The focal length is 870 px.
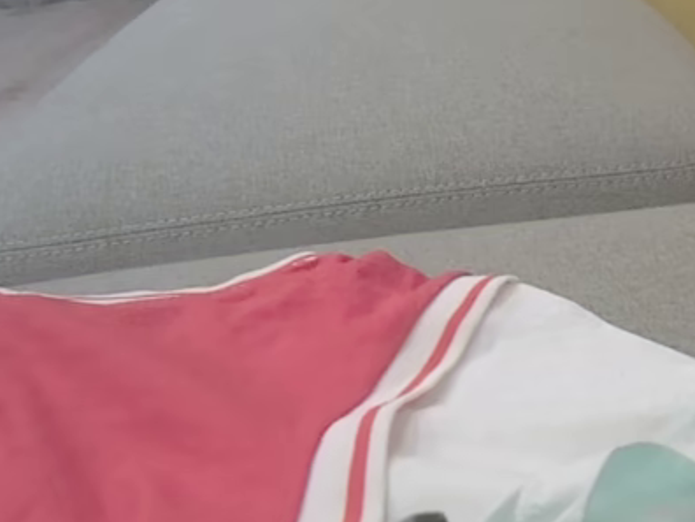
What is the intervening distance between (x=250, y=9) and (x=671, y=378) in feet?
2.491

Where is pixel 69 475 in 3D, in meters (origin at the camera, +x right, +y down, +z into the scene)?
(-0.064, 0.051, 0.223)

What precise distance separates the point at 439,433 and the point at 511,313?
58 millimetres

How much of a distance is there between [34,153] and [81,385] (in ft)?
1.328

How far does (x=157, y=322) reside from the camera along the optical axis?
0.918 feet

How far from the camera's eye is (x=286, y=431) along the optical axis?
21.9 cm

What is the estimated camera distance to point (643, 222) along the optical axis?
1.154ft

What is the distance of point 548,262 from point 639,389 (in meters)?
0.118

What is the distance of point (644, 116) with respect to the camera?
1.794ft

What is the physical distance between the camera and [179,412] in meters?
0.235

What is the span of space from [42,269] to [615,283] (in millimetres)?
367

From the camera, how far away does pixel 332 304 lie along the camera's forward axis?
26.8cm

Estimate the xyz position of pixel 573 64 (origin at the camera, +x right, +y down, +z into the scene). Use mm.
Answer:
(155, -137, 627)

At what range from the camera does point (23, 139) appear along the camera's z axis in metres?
0.667

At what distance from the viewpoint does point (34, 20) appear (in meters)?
3.468

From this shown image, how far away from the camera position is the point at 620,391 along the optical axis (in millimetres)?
202

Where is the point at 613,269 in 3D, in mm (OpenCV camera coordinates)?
(90, 0, 300)

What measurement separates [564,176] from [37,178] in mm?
308
